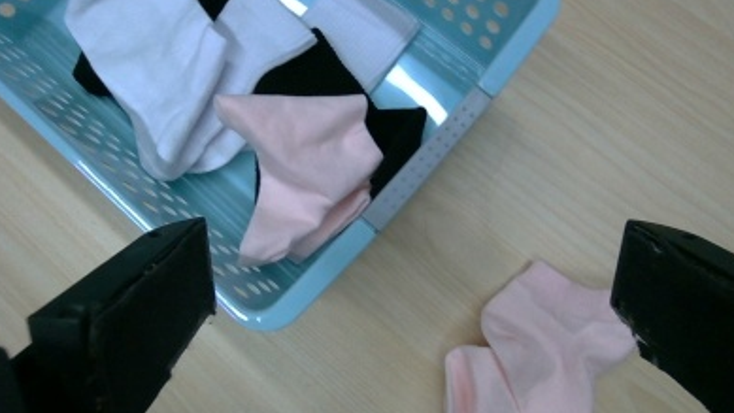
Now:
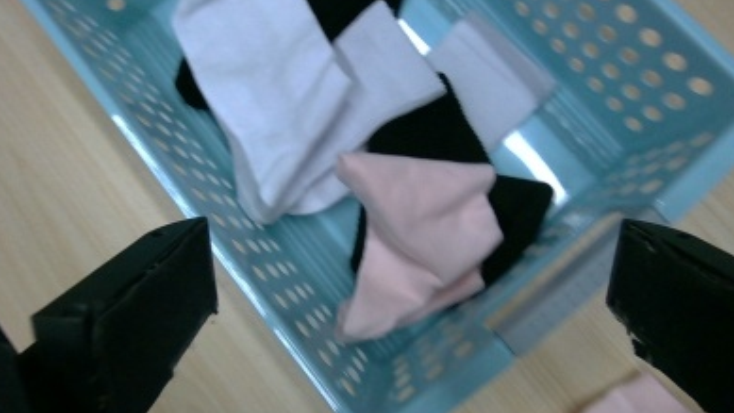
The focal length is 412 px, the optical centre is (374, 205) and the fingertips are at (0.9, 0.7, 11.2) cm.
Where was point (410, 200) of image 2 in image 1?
[286, 130]
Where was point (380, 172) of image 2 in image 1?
[255, 109]
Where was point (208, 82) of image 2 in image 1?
[104, 67]
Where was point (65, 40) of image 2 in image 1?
out of view
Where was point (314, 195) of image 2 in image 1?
[214, 152]
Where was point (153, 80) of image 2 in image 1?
[52, 74]
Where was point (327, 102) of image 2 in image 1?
[208, 62]
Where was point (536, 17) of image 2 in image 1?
out of view
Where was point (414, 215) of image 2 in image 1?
[293, 143]
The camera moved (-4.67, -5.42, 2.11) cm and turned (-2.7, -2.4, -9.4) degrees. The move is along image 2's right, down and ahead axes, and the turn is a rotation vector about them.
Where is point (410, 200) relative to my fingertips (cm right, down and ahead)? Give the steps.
Same point in image 1: (286, 130)
Lens distortion: small
Corrected for the turn = (286, 130) rotated by (2.7, 2.4, 9.4) degrees = (318, 98)
Shift in y = 98 - 200 = -102 px
Pixels from centre = 98 - 205 = -107 px
Depth = (focal length * move down - pixels from centre * move ahead) / shift = (412 * (-5.42) - (-107) * 2.11) / (-102) = (-2233.04 - (-225.77)) / (-102) = -2007.27 / (-102) = 19.7 cm
Right of the camera = (x - centre x) * depth / focal length = (410 - 374) * 19.7 / 412 = 1.7 cm
Down from the camera = (y - centre y) * depth / focal length = (200 - 205) * 19.7 / 412 = -0.2 cm
Offset = (right, down, depth) - fingertips = (1.7, -0.2, 19.7) - (0.9, 0.7, 11.2) = (0.8, -0.9, 8.5) cm
Would the fingertips close on that exact spot? no
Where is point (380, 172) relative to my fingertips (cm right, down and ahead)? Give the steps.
Same point in image 1: (255, 109)
Lens distortion: small
Corrected for the turn = (255, 109) rotated by (2.7, 2.4, 9.4) degrees = (291, 73)
Shift in y = 73 - 172 = -99 px
Pixels from centre = 73 - 205 = -132 px
Depth = (focal length * move down - pixels from centre * move ahead) / shift = (412 * (-5.42) - (-132) * 2.11) / (-99) = (-2233.04 - (-278.52)) / (-99) = -1954.52 / (-99) = 19.7 cm
Right of the camera = (x - centre x) * depth / focal length = (380 - 374) * 19.7 / 412 = 0.3 cm
Down from the camera = (y - centre y) * depth / focal length = (172 - 205) * 19.7 / 412 = -1.6 cm
Offset = (right, down, depth) - fingertips = (0.3, -1.6, 19.7) - (0.9, 0.7, 11.2) = (-0.6, -2.3, 8.5) cm
Would the fingertips close on that exact spot? no
